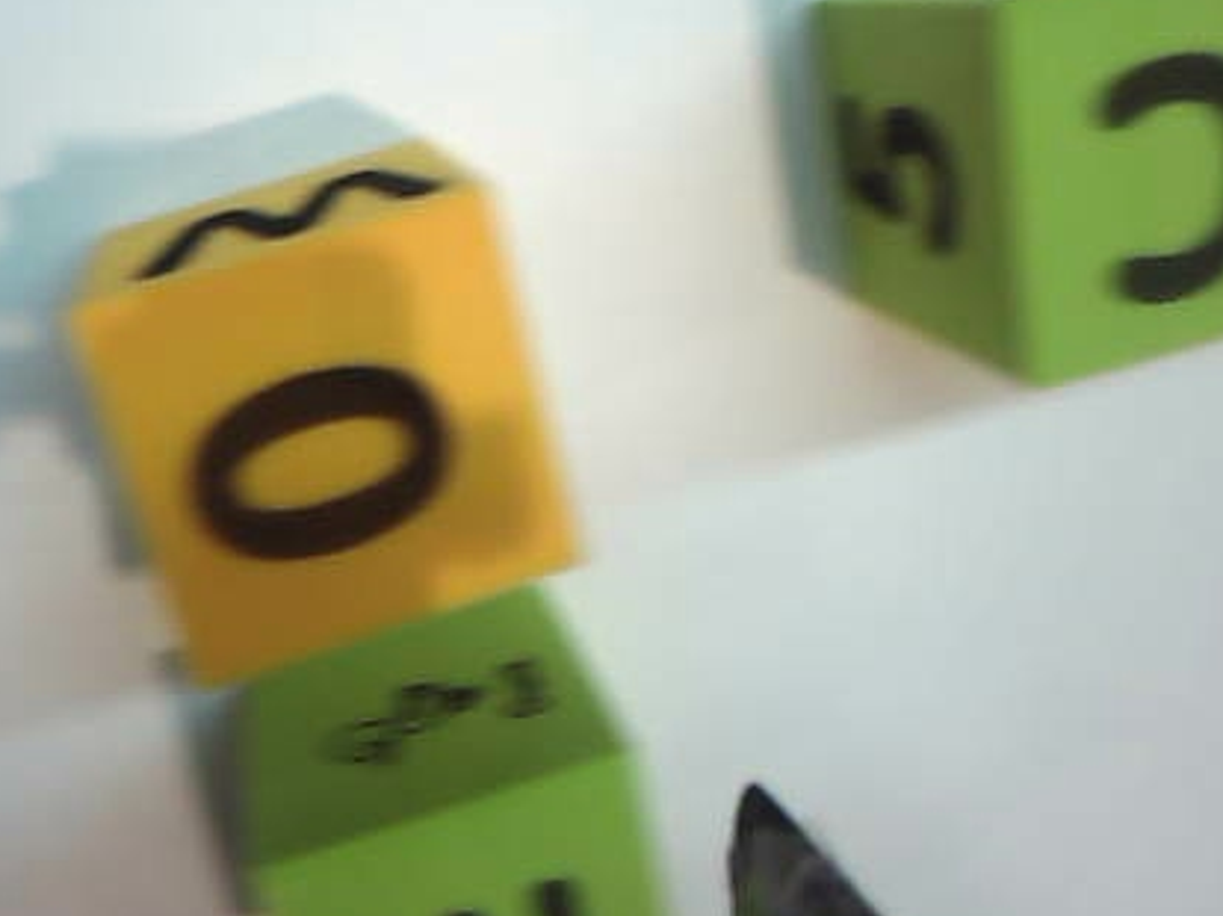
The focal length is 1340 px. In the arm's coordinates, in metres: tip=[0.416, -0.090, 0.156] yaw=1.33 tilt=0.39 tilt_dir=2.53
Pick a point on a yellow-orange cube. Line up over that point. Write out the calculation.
Yellow-orange cube: at (326, 429)
Where the gripper would land: (268, 536)
Error right in the picture ≈ 0.006 m
Error up in the picture ≈ 0.013 m
Picture right, in the arm's axes = (cos(yaw), sin(yaw)) = (cos(1.33), sin(1.33)) = (0.238, 0.971)
Picture up, in the arm's axes = (-sin(yaw), cos(yaw)) = (-0.971, 0.238)
Move = error right × picture right + error up × picture up = 0.006 × (0.238, 0.971) + 0.013 × (-0.971, 0.238) = (-0.011, 0.009) m
Goal = tip + move = (0.416, -0.090) + (-0.011, 0.009) = (0.405, -0.081) m
Length of the move = √((-0.011)² + 0.009²) = 0.014 m
Already lined up (within 0.02 m)? 0.014 < 0.02, so yes
